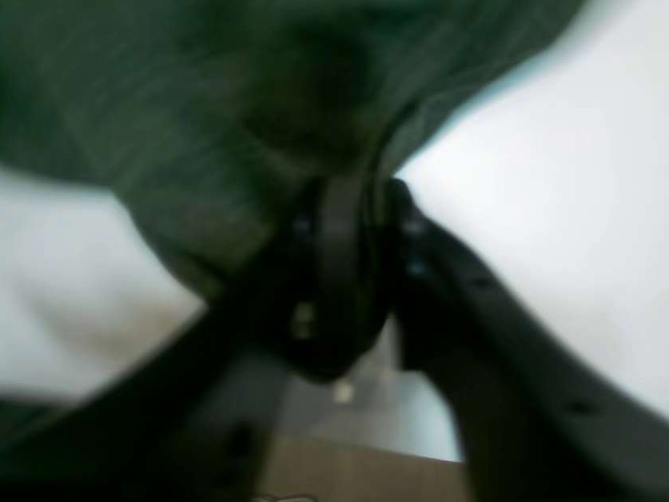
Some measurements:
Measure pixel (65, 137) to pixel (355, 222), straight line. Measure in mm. Approx. 90 mm.
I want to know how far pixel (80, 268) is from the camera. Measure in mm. Approx. 145 mm.
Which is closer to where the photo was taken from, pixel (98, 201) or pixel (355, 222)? Pixel (355, 222).
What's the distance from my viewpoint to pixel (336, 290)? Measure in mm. Approx. 96 mm.
